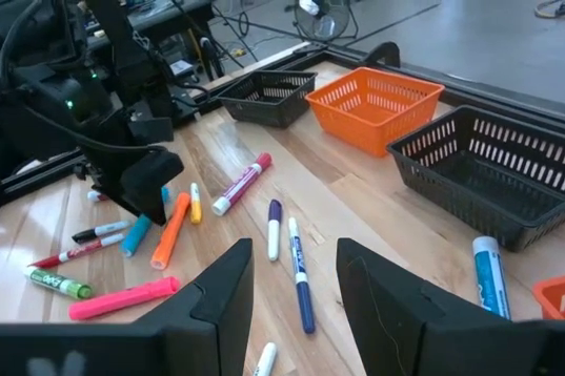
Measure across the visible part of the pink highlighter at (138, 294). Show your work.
Real size: about 11.8 cm
Endpoints: (70, 313), (178, 284)
Apparent size = sqrt((178 - 70)^2 + (313 - 284)^2) = 112 px
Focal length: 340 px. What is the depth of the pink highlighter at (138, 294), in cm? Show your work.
Depth = focal length * real size / apparent size = 340 * 11.8 / 112 = 35.8 cm
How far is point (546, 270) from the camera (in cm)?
26.7
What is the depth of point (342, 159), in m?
0.455
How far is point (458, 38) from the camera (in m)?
2.700
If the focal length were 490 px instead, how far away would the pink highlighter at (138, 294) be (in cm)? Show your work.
Depth = focal length * real size / apparent size = 490 * 11.8 / 112 = 51.6 cm
